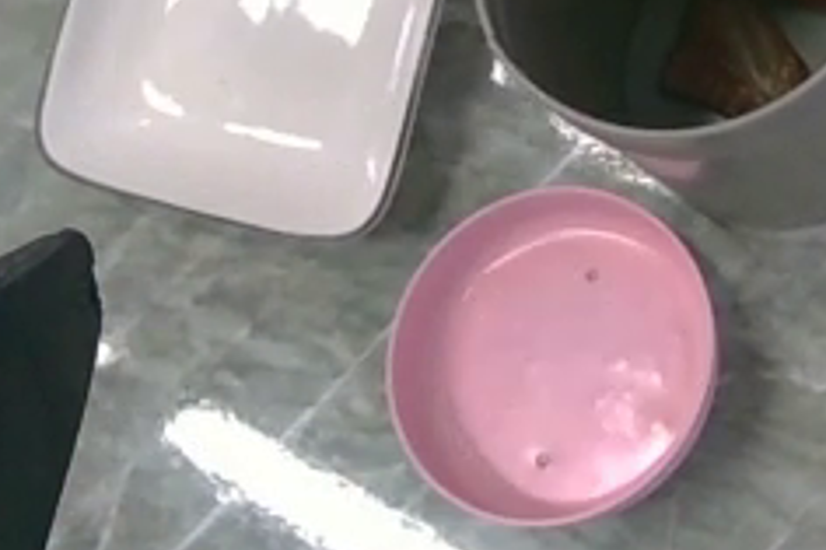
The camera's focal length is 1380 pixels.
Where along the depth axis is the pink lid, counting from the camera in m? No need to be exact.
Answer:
0.47 m
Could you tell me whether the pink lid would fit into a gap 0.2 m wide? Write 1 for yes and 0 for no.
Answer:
1
